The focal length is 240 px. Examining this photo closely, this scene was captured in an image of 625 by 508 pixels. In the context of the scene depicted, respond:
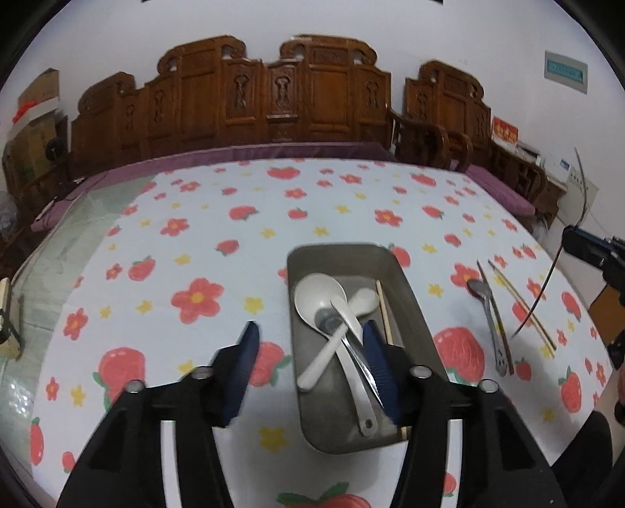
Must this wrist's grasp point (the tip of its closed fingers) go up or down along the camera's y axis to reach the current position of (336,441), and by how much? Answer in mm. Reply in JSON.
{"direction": "down", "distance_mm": 115}

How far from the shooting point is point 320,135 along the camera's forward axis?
1138mm

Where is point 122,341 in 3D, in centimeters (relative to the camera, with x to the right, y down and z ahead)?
(-22.8, 9.1, 21.1)

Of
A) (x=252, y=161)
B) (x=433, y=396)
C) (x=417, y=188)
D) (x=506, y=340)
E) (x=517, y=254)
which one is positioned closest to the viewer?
(x=433, y=396)

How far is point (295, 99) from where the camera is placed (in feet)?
3.385

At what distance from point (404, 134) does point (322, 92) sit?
18.90 inches

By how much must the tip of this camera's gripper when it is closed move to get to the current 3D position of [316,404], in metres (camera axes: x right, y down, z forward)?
(0.004, 0.089, 0.058)

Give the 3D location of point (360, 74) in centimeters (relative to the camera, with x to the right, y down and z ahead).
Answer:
(26.3, -103.4, 97.8)

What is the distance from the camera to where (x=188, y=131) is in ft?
3.375

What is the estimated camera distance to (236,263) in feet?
1.037

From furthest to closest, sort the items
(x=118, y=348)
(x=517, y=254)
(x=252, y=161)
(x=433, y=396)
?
(x=252, y=161) → (x=517, y=254) → (x=118, y=348) → (x=433, y=396)

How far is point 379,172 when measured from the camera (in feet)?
1.944

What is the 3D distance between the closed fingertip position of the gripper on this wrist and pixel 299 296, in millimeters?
119

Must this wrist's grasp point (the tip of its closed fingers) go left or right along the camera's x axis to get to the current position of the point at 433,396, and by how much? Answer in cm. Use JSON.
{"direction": "right", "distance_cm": 4.0}

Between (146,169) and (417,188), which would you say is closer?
(417,188)

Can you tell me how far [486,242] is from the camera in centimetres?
39.4

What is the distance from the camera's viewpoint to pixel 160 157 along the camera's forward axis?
1.067 meters

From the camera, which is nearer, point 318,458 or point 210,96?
point 318,458

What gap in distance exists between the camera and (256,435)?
0.166 m

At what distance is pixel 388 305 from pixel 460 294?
0.121m

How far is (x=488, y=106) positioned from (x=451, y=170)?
37.70 inches

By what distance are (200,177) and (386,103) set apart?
111.4cm

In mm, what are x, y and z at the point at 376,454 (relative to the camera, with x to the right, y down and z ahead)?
(56, 164, 155)

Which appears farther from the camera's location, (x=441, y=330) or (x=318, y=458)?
(x=441, y=330)

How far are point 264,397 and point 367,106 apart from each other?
1370 millimetres

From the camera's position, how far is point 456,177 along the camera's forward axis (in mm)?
655

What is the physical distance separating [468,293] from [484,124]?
1.610 metres
